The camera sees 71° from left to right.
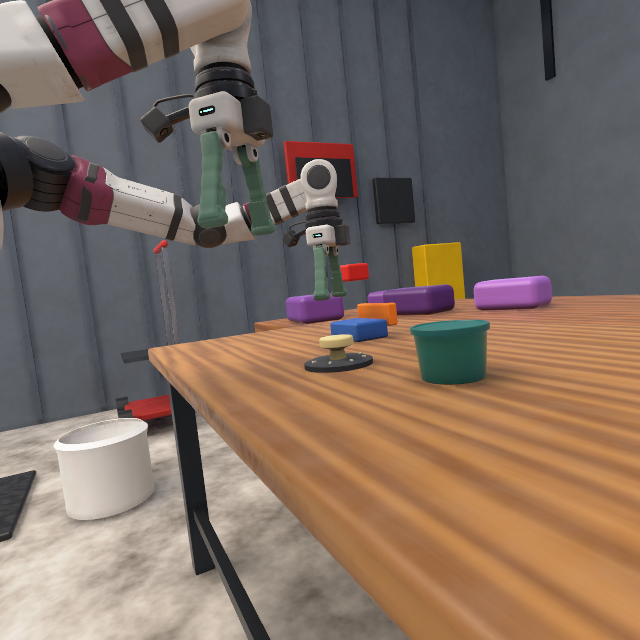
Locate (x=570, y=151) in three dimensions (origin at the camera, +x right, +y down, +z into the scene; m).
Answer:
(3.079, -2.071, 5.474)

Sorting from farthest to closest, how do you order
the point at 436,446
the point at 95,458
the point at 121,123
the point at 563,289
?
1. the point at 563,289
2. the point at 121,123
3. the point at 95,458
4. the point at 436,446

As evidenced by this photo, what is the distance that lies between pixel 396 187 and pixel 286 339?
4.475 m

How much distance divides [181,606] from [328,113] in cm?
495.7

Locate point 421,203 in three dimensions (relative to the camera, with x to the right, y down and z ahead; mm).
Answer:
(1302, -1495, 5714)

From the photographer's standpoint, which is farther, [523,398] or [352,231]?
[352,231]

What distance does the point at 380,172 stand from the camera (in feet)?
17.802

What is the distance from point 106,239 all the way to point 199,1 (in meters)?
4.189

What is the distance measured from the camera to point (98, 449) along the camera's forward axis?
2006mm

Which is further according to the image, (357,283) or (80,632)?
(357,283)

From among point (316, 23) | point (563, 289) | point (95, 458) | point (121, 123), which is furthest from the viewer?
point (563, 289)

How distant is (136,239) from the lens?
165.40 inches

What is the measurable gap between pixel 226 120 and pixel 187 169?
435.8 centimetres

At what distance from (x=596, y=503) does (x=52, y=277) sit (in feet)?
14.666

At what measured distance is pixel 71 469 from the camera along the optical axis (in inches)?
79.37

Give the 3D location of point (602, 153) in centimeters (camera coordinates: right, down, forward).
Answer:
(326.3, -192.3, 514.4)

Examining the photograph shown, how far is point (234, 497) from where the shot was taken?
6.936ft

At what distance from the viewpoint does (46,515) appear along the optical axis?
84.11 inches

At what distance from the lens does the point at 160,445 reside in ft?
9.818

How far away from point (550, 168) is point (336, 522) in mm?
6518

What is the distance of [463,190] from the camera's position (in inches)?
237.10

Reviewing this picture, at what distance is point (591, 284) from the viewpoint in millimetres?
5457

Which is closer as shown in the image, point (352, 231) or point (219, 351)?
point (219, 351)
